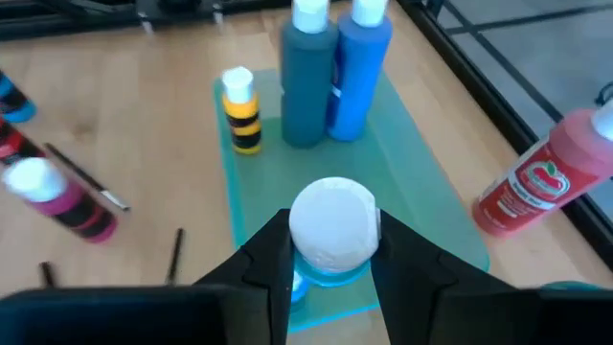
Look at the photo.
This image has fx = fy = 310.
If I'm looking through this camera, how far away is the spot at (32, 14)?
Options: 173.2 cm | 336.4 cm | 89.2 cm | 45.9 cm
45.9 cm
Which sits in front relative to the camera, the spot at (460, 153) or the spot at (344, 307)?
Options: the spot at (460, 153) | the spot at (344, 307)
the spot at (344, 307)
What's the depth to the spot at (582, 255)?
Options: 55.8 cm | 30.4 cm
30.4 cm
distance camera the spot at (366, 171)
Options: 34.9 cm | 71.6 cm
34.9 cm
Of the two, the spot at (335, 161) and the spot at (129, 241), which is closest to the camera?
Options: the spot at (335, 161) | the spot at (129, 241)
the spot at (129, 241)
